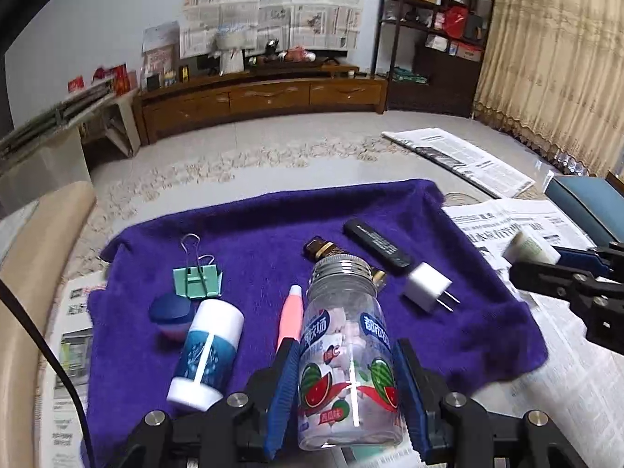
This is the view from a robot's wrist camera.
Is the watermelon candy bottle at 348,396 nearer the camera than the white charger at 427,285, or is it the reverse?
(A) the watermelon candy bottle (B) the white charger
A

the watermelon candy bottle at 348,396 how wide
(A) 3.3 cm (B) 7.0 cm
A

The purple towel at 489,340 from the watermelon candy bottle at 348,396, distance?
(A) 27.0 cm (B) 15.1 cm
B

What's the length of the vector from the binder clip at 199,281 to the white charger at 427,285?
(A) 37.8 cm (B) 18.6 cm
B

